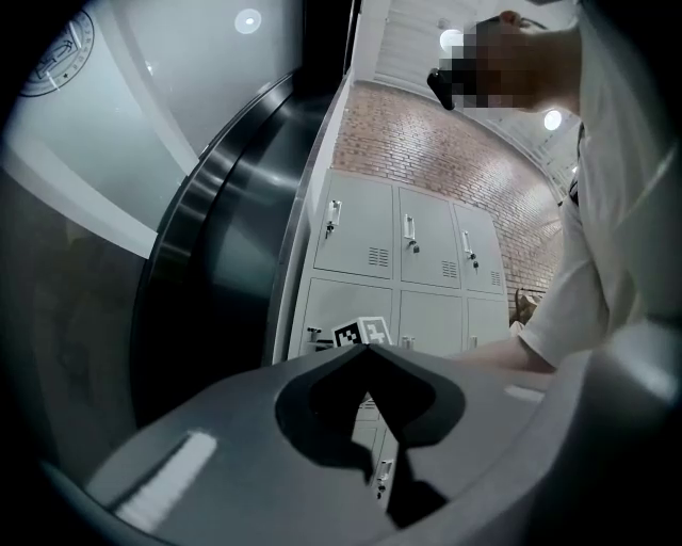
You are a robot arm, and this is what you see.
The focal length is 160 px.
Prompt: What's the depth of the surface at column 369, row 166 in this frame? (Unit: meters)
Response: approx. 1.110 m

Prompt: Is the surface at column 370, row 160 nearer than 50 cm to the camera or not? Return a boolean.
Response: false

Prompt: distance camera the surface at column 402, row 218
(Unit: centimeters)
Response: approx. 52.0 cm

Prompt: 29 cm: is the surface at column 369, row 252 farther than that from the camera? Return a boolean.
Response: true

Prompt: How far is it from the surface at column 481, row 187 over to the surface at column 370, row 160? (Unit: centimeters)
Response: approx. 109.7 cm

